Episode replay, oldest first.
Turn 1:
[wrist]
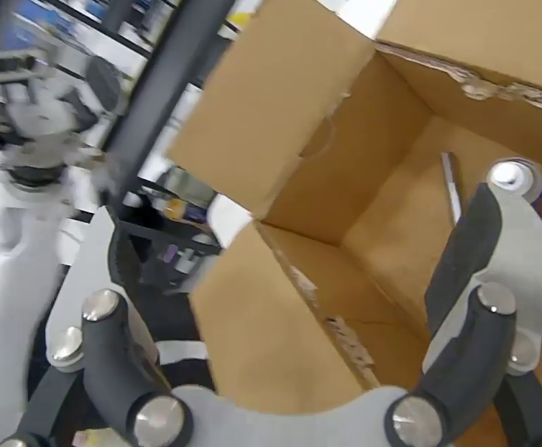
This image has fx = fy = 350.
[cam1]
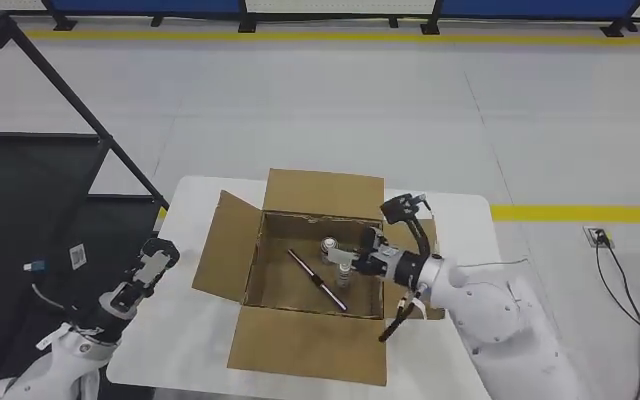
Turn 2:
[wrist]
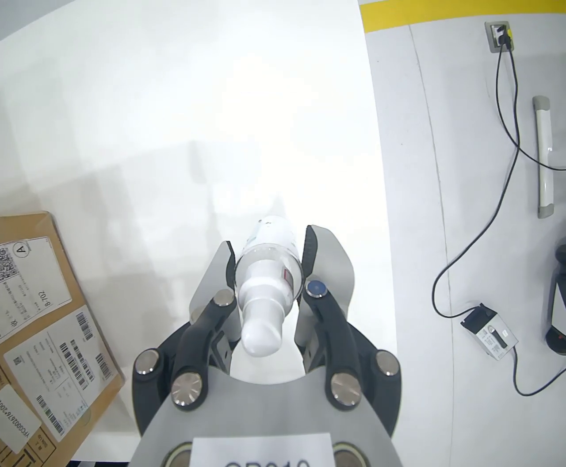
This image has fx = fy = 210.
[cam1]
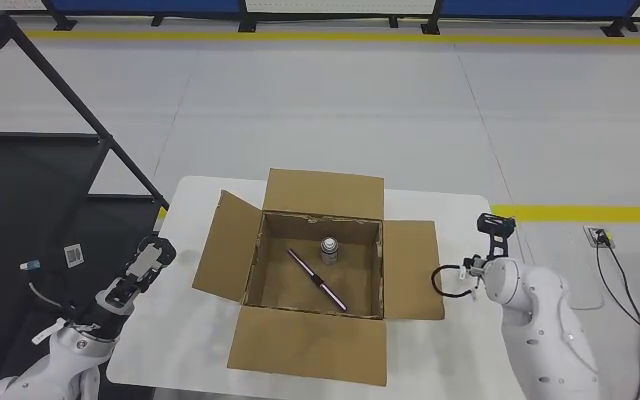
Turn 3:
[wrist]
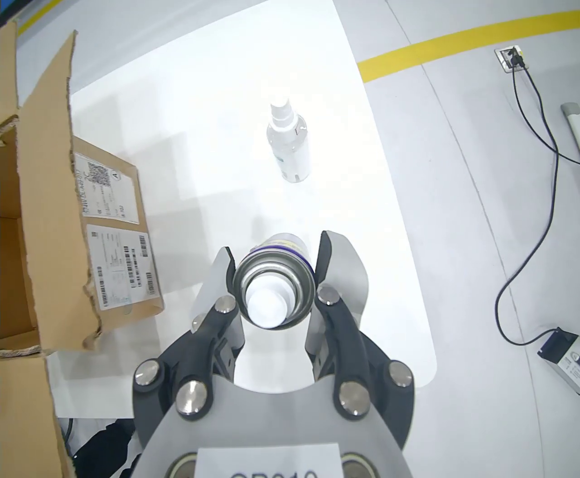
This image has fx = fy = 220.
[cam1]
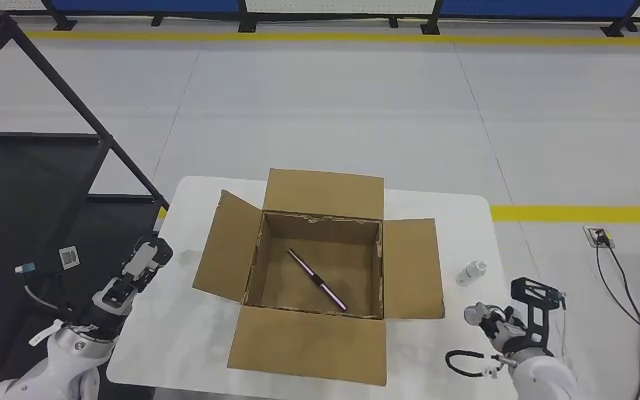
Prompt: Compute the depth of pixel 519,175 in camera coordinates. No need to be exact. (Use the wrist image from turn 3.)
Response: 75 centimeters

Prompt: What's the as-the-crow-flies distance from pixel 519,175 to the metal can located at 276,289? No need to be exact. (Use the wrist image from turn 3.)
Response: 113 centimeters

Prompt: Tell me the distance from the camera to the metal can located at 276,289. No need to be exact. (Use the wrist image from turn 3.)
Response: 9 centimeters

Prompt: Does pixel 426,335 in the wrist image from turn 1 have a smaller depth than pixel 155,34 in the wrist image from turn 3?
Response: yes

